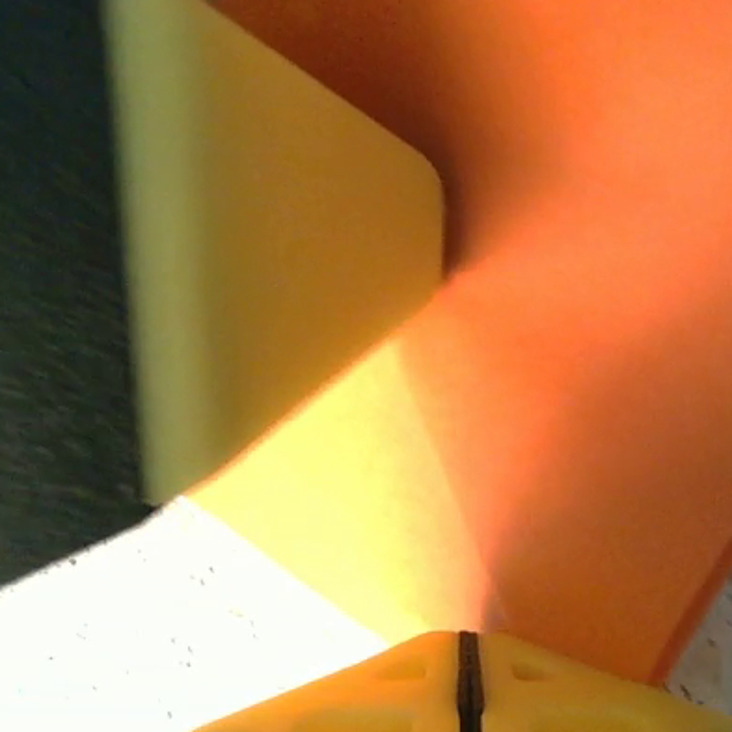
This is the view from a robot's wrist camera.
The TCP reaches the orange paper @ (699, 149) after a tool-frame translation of 0.020 m right, 0.063 m up and 0.000 m back.
